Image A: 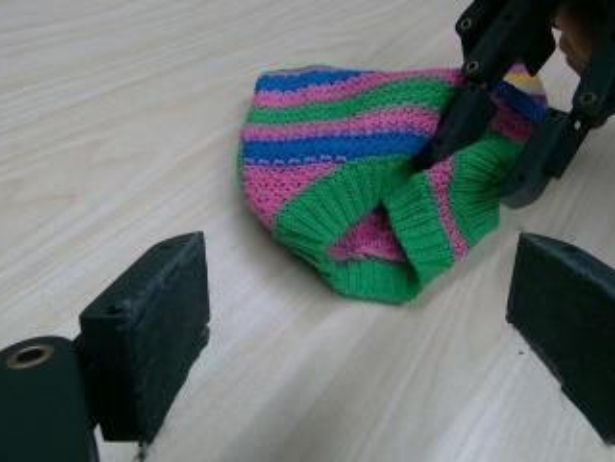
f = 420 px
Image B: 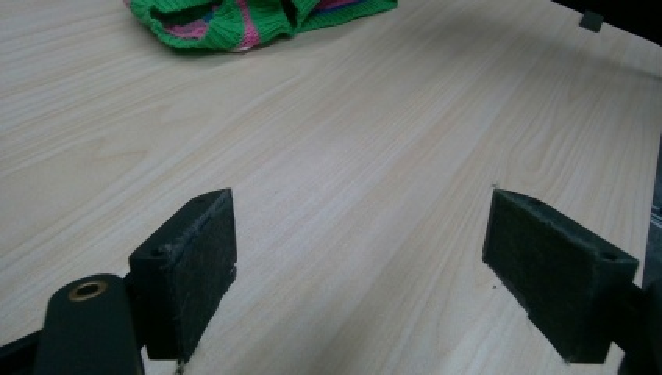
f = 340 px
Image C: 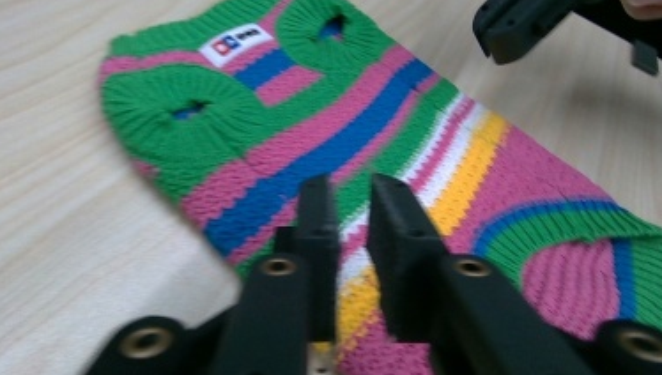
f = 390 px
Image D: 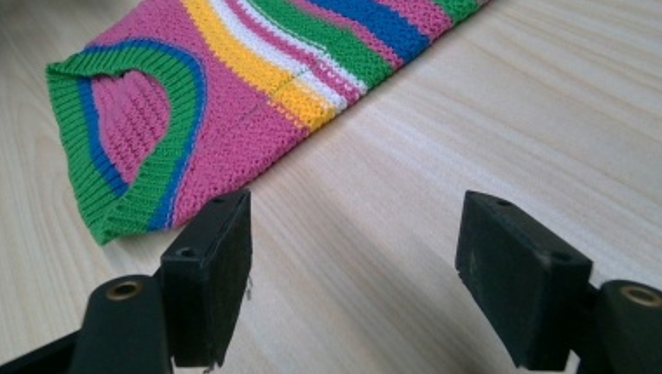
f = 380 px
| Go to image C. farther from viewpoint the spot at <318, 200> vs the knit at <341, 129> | knit at <341, 129> |
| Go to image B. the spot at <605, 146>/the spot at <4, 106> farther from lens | spot at <605, 146> |
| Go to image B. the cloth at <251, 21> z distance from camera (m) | 0.23 |
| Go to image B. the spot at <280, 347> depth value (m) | 0.13 |
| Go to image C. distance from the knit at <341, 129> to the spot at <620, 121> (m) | 0.21 |
